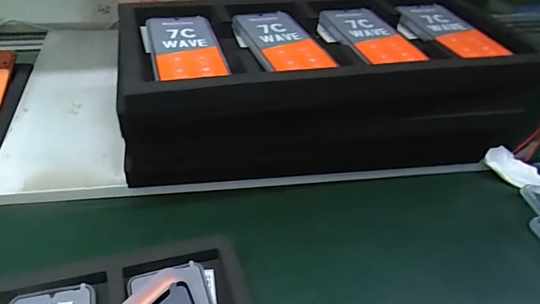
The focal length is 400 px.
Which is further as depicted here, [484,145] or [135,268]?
[484,145]

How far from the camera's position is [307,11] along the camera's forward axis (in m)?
0.538

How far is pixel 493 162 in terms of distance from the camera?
592 millimetres

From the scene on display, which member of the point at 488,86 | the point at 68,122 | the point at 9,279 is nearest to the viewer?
the point at 9,279

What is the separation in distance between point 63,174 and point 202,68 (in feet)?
0.758

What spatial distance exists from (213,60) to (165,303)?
30.4 centimetres

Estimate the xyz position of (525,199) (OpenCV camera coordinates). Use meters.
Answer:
(0.326, 0.062, 0.557)

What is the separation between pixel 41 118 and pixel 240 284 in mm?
394

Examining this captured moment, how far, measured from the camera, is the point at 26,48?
0.698 meters

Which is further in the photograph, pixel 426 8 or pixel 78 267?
pixel 426 8

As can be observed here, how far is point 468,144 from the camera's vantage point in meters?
0.569

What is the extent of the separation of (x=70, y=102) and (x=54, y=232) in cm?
23.8

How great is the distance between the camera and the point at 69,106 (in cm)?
58.6

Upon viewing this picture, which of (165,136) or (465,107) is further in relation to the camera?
(465,107)

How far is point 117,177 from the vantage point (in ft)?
1.589

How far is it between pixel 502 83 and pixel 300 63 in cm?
23.6

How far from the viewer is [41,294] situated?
0.359 metres

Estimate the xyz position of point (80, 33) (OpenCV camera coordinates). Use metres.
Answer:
(-0.395, -0.246, 0.804)

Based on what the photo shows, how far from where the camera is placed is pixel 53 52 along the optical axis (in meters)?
0.715

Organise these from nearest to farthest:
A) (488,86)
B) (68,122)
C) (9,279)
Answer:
(9,279) < (488,86) < (68,122)

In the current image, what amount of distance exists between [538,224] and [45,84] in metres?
0.731

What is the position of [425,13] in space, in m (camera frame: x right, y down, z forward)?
(0.208, -0.188, 0.585)

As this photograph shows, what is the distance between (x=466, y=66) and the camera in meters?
0.447
